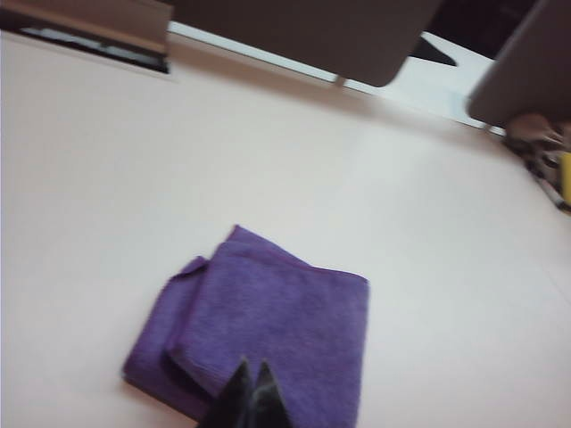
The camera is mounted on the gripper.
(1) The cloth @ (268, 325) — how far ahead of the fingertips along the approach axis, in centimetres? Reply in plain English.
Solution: Depth-wise, along the approach, the cloth @ (268, 325) lies in front of the fingers by 16 centimetres.
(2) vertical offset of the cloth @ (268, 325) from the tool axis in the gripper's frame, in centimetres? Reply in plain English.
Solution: The TCP, moving up or down in the tool frame to center on the cloth @ (268, 325), needs to go 14 centimetres down.
